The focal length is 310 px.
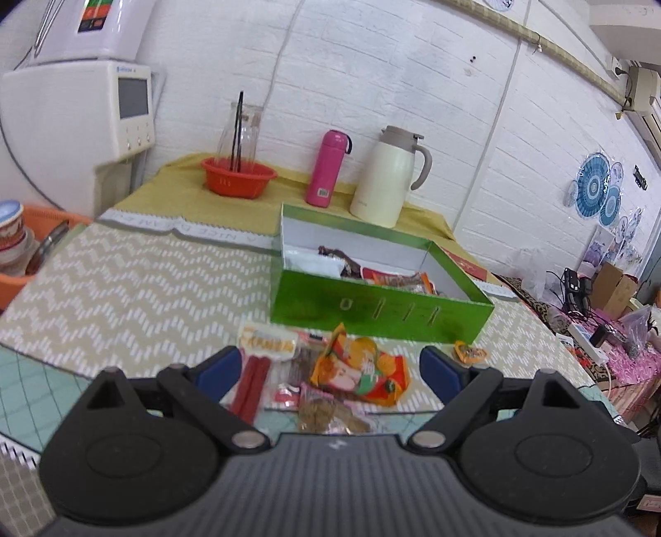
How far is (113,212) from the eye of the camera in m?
0.41

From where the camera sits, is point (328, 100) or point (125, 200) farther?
point (328, 100)

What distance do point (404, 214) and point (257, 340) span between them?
718mm

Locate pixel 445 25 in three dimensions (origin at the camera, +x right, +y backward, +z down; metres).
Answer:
(0.300, -0.629, -0.718)

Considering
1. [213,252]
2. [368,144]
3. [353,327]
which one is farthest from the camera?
[368,144]

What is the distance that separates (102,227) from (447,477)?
0.50 meters

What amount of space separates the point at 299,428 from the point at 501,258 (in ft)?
3.62

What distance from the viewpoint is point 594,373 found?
1.969ft

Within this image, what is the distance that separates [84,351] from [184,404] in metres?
0.22

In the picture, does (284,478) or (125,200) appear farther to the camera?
(125,200)

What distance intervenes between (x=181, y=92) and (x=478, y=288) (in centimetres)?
80.6

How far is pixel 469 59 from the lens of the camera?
0.69 m

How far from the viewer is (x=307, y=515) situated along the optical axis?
3.9cm

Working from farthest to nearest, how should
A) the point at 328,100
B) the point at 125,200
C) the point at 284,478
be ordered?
the point at 328,100, the point at 125,200, the point at 284,478

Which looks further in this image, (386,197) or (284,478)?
(386,197)

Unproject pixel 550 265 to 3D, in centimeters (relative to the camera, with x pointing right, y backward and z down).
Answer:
(87.6, -107.2, -3.8)

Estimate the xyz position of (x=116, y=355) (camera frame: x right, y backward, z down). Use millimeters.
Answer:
(-191, -204, 69)

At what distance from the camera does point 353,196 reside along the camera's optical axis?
840 mm

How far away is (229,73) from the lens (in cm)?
62.0

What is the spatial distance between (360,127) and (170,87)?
1.722 ft

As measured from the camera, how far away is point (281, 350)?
0.882ft

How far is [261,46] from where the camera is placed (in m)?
0.60

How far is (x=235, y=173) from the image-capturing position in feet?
1.92
